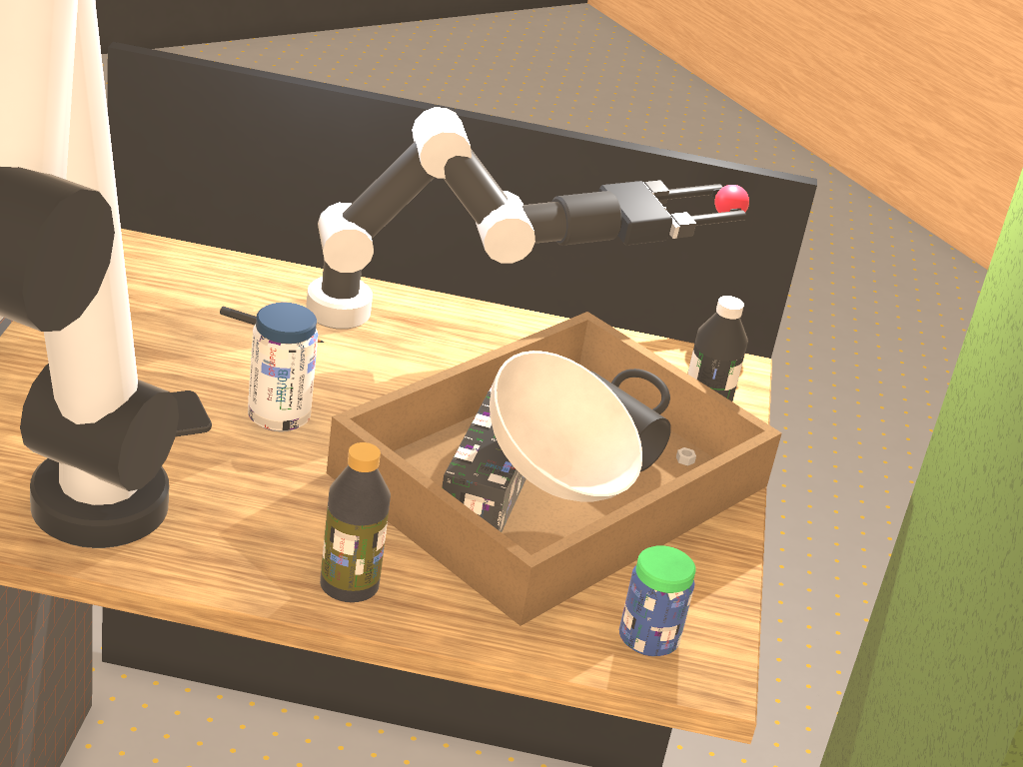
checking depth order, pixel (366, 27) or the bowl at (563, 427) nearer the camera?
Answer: I'd say the bowl at (563, 427).
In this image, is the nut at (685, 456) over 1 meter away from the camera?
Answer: Yes.
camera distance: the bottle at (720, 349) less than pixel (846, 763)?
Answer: Yes.
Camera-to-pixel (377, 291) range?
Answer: Roughly 2.16 meters from the viewpoint.
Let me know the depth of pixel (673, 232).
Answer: Pixel (673, 232) sits about 2.04 meters away.
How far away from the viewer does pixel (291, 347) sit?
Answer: Approximately 1.82 meters.
